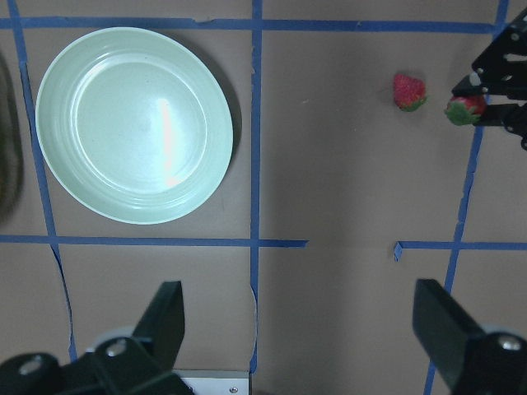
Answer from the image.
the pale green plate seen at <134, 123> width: 19.8 centimeters
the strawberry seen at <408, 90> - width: 3.0 centimeters
